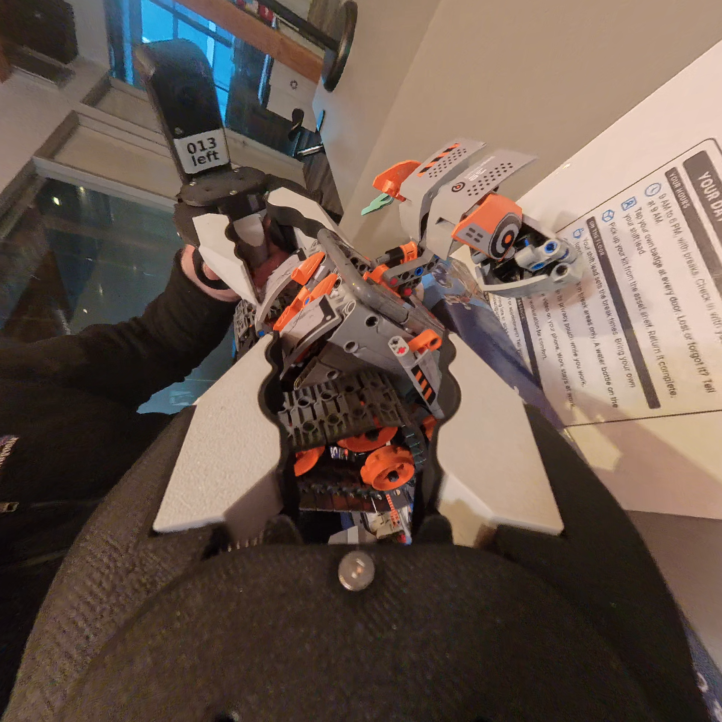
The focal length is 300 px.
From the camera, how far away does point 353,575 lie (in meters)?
0.051

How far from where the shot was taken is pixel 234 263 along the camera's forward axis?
19.7cm

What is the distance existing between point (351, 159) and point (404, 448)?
0.982 meters

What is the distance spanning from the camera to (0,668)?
0.629ft

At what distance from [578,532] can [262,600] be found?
5.9cm

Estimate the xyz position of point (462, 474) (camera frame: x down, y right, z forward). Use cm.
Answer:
(2.6, 2.3, 6.9)

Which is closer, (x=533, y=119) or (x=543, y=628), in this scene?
(x=543, y=628)

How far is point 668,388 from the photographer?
150 mm

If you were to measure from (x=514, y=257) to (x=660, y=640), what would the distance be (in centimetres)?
13.9

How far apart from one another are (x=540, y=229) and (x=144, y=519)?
0.572 ft

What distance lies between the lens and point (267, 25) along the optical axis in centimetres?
267.5

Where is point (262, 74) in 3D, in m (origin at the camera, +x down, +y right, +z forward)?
(-3.727, -1.280, 3.943)

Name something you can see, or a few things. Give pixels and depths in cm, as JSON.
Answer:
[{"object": "model", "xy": [380, 331], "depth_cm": 14.1}, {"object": "table", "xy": [639, 475], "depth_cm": 15.6}]

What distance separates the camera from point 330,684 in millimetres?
39

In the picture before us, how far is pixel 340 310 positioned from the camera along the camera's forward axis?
5.48 inches

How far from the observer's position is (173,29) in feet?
12.373

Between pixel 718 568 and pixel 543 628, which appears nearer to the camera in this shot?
pixel 543 628
